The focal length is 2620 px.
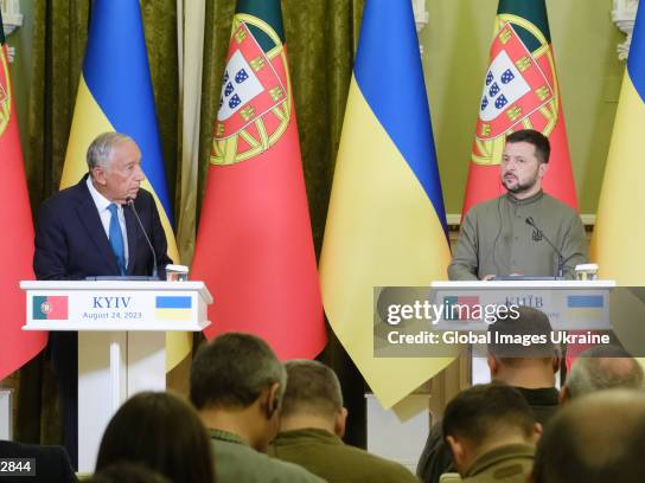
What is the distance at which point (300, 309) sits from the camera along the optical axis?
12.6 metres

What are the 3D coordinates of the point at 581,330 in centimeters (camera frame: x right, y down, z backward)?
(99, 34, -1004)

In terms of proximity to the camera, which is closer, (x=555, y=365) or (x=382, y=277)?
(x=555, y=365)

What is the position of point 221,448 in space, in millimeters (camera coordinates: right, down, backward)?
(-208, 425, -5386)

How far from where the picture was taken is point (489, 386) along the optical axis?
583 cm

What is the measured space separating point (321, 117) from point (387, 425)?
8.40 ft

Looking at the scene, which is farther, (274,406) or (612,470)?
(274,406)

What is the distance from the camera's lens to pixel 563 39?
1441 centimetres

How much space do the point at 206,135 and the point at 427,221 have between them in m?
1.88

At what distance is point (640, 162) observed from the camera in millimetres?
12547

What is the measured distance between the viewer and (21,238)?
12.6 metres

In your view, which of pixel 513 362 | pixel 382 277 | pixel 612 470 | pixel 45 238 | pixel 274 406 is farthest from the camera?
pixel 382 277

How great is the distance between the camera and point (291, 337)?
494 inches

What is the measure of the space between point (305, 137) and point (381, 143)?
1.41 meters

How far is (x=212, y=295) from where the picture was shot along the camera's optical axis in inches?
494

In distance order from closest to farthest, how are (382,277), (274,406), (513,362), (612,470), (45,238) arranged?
1. (612,470)
2. (274,406)
3. (513,362)
4. (45,238)
5. (382,277)

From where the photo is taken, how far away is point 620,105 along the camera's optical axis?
12852mm

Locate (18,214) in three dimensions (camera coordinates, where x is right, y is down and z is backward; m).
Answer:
(-1.47, -0.13, -12.66)

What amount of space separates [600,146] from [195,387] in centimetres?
882

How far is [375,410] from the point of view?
12.3 m

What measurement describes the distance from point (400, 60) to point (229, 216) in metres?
1.15

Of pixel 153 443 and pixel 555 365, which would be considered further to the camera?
pixel 555 365

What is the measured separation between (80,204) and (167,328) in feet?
4.00
